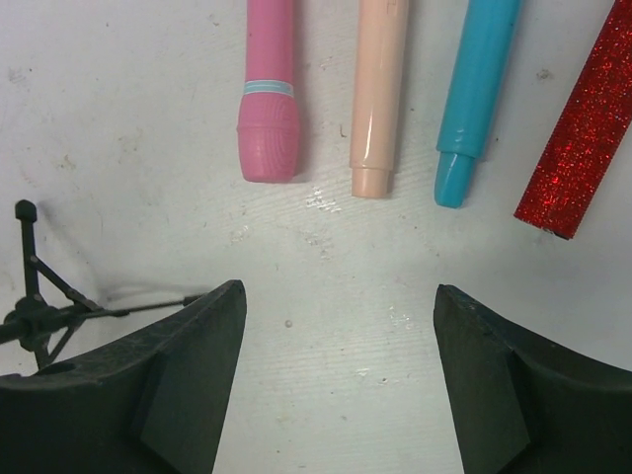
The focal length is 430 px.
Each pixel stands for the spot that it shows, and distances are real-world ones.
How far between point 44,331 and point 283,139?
0.800 feet

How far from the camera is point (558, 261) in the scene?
28.5cm

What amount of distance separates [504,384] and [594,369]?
1.6 cm

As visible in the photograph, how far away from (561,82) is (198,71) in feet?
0.902

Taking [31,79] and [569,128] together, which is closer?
[569,128]

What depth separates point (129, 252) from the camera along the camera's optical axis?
39.0cm

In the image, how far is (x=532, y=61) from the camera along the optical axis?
28.1 centimetres

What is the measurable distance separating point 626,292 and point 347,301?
0.642ft

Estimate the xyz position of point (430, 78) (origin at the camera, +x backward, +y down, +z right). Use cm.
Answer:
(-30.2, -11.4, 8.2)

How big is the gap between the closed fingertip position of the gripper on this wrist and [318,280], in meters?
0.191

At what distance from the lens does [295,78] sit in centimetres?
33.2

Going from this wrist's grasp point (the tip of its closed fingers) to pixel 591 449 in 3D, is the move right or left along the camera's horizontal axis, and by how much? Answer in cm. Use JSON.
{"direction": "right", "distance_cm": 2.8}

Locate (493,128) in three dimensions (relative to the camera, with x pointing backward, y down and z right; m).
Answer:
(-0.292, -0.076, 0.125)

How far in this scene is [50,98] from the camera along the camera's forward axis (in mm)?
402

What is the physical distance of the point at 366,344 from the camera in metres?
0.331

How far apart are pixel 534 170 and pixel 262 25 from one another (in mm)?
212

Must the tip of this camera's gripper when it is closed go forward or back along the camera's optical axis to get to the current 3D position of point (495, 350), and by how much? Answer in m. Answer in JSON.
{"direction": "back", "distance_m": 0.064}

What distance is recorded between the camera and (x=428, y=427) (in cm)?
32.2

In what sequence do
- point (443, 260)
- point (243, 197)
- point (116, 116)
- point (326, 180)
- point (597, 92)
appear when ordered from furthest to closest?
1. point (116, 116)
2. point (243, 197)
3. point (326, 180)
4. point (443, 260)
5. point (597, 92)

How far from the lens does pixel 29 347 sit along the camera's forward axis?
352 mm

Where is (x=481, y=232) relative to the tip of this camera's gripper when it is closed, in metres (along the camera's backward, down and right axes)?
(-0.150, -0.021, 0.111)

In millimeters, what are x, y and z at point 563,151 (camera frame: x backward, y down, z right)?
(-254, -53, 154)

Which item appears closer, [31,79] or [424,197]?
[424,197]

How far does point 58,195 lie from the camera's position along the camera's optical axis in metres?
0.408

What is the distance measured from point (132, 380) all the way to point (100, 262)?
0.365 metres

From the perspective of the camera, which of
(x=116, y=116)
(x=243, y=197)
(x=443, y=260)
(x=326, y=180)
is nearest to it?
(x=443, y=260)
